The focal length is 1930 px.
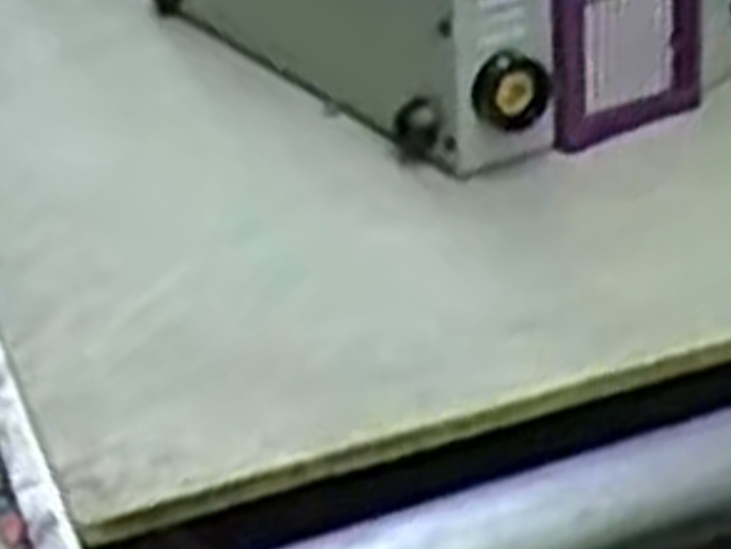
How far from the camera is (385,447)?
2.488ft

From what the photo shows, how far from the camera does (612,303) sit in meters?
0.859

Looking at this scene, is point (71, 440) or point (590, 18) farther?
point (590, 18)

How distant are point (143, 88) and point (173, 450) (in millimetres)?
346

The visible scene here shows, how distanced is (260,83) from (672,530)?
1.409ft

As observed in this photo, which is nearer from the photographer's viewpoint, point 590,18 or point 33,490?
point 33,490

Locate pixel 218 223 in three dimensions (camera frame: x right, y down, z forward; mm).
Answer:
(-67, -24, 907)

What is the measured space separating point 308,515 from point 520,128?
0.282m

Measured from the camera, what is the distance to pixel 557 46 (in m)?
0.935

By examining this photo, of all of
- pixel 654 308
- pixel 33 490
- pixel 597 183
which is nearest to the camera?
pixel 33 490

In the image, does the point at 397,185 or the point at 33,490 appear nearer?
the point at 33,490

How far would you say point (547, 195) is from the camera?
0.948 m

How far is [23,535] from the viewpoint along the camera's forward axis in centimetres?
73.2

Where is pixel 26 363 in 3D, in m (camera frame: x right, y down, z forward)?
(-0.140, 0.037, 0.831)

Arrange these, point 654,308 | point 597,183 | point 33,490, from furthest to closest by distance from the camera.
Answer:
1. point 597,183
2. point 654,308
3. point 33,490

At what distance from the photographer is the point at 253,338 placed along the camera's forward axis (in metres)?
0.825

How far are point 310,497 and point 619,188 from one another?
282 millimetres

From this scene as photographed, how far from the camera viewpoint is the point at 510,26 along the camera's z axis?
0.926 metres

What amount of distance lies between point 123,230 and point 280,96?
17.7 centimetres

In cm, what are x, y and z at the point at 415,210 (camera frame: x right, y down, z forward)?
(2.3, -3.0, 90.0)

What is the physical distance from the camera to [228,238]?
0.894 metres

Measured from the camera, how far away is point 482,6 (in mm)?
915
